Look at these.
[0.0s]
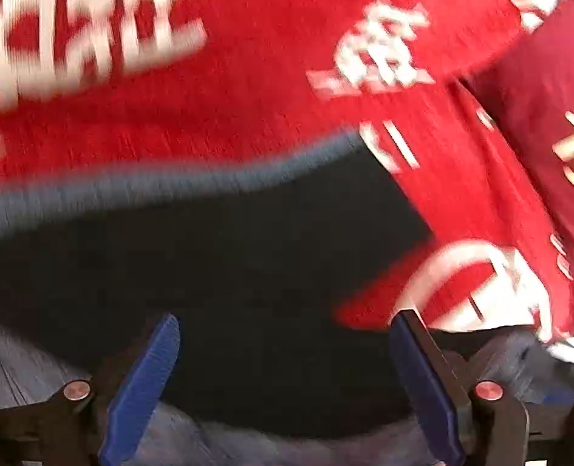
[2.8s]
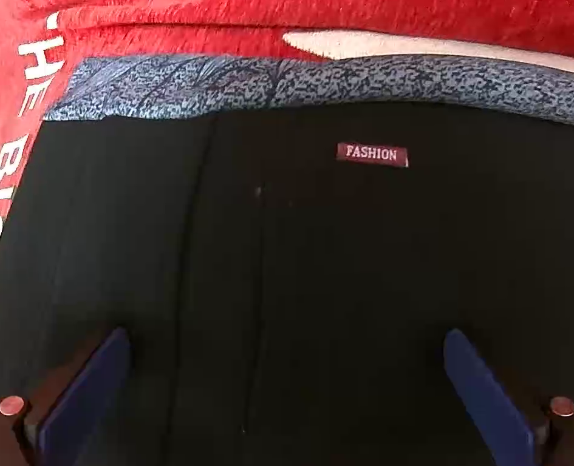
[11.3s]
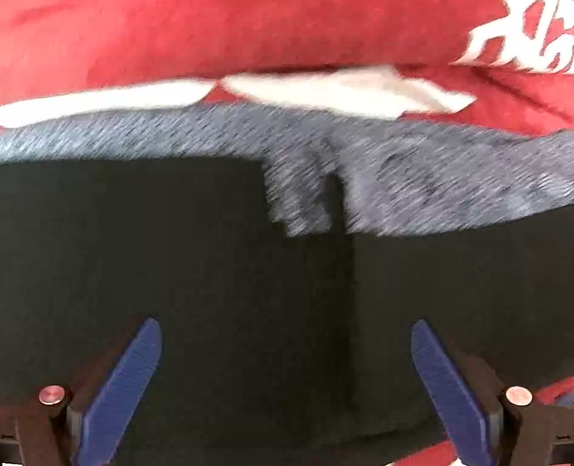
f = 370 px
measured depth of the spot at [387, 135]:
21.8 cm.
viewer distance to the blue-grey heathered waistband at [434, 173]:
21.1 cm.
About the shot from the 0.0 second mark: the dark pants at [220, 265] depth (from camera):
27.4 cm.
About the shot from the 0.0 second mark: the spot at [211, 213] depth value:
28.4 cm.
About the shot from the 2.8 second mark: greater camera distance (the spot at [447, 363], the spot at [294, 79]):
The spot at [294, 79].
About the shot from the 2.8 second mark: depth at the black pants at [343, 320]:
11.7 cm.
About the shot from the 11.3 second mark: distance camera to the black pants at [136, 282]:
17.6 cm.
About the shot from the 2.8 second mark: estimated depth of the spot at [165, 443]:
10.5 cm.
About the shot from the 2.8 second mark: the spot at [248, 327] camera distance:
11.8 cm.
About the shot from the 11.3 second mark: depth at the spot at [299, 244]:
19.0 cm.
